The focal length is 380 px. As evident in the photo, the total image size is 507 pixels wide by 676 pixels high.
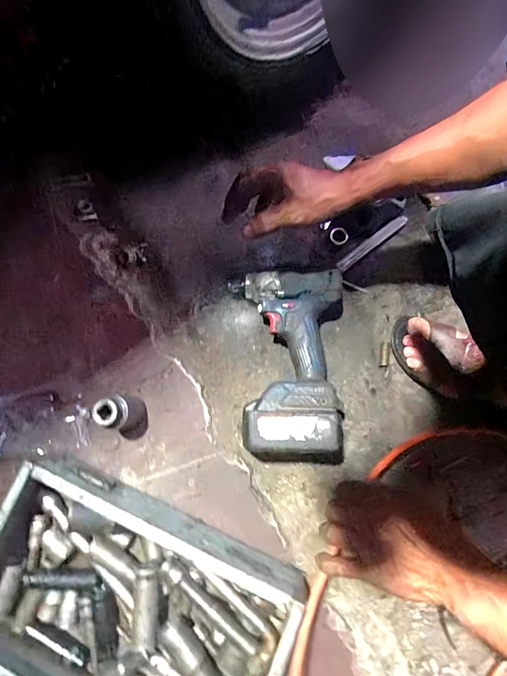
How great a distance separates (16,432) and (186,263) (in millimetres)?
323

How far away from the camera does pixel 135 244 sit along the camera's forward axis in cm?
56.6

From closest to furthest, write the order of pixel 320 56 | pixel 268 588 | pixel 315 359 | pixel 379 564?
pixel 379 564, pixel 268 588, pixel 315 359, pixel 320 56

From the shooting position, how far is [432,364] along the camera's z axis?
1.733 ft

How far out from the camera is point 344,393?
52.0cm

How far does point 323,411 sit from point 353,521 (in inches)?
4.47

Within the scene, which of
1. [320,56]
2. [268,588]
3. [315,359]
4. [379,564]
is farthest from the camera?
[320,56]

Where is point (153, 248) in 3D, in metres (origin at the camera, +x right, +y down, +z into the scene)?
(-0.149, -0.134, 0.572)

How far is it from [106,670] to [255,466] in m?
0.270

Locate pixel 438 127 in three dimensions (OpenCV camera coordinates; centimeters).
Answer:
(18.0, -20.5, 37.0)

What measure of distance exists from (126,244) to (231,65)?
276 mm

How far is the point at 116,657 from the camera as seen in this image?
1.433 feet

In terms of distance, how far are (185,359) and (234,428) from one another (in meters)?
0.112

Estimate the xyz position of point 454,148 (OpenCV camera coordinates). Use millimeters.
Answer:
(193, -181, 364)

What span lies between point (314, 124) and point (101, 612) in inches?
30.12

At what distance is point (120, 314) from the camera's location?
53.8cm

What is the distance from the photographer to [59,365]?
1.711 feet

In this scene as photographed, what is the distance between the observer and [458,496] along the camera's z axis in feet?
1.684

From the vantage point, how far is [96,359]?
0.527 m

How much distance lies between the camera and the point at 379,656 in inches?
17.65

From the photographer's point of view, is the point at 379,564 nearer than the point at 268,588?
Yes

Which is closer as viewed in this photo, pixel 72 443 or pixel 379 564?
pixel 379 564
